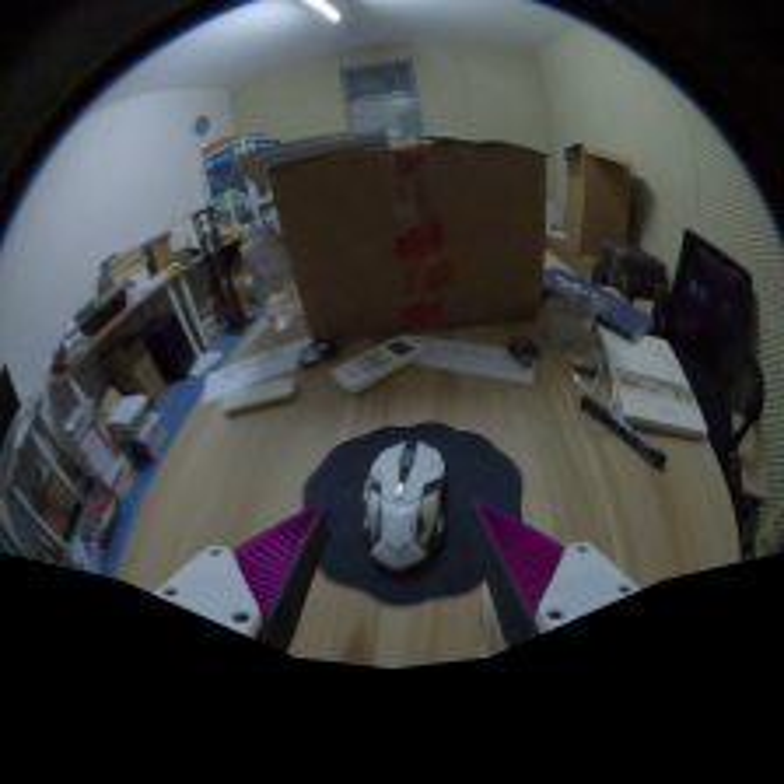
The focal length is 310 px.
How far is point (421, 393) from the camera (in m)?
0.40
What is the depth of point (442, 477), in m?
0.26
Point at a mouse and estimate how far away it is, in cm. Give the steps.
Location: (404, 488)
Edge pixels: (365, 505), (442, 505)
Apparent size = 442 - 365 = 77 px
Real size ≈ 6.4 cm
Depth = focal length × real size / apparent size = 310 × 6.4 / 77 = 25.8 cm
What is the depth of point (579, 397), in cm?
35.3
